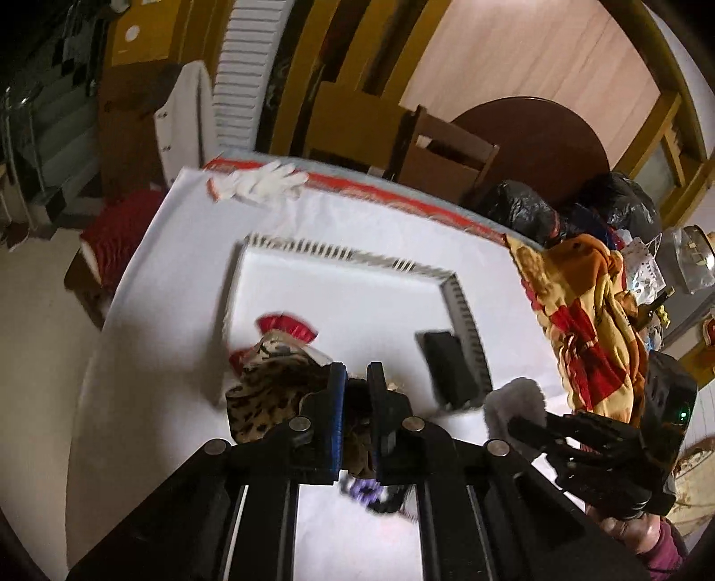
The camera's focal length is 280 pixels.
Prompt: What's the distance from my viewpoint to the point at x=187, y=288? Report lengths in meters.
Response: Around 0.297 m

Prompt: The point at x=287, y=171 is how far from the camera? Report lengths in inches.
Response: Around 19.5 in

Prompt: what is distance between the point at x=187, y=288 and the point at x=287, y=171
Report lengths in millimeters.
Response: Around 321 mm

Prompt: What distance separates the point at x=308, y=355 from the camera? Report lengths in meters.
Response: Around 0.145 m

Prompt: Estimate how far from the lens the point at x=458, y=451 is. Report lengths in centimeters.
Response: Around 7.0 cm

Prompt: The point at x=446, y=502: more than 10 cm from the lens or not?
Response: No

